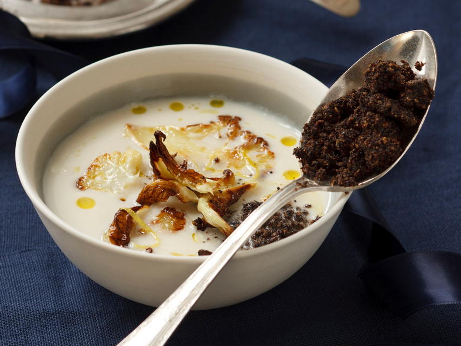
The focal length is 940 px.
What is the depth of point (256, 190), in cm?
40.1
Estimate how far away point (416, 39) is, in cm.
40.4
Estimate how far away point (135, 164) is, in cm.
40.6
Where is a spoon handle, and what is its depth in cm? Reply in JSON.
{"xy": [207, 272], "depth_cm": 33.5}
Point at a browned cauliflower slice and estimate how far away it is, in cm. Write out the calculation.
Location: (212, 145)
Endpoints: (125, 130), (273, 157)
Size in pixels = sqrt((273 - 125)**2 + (157 - 130)**2) = 150 px
Physical size ~ 6.8 cm
Distance from the camera = focal length * physical size / size in pixels = 940 * 6.8 / 150 = 42.6 cm
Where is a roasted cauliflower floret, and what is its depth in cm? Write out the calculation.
Location: (112, 172)
Endpoints: (76, 186), (142, 159)
Size in pixels = sqrt((142 - 76)**2 + (186 - 159)**2) = 71 px
Physical size ~ 3.0 cm
Distance from the camera = focal length * physical size / size in pixels = 940 * 3.0 / 71 = 39.7 cm
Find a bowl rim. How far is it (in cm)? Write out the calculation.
Location: (125, 250)
Endpoints: (15, 147), (350, 194)
Size in pixels = sqrt((350 - 15)**2 + (194 - 147)**2) = 338 px
Physical size ~ 12.9 cm
Distance from the camera = focal length * physical size / size in pixels = 940 * 12.9 / 338 = 35.9 cm
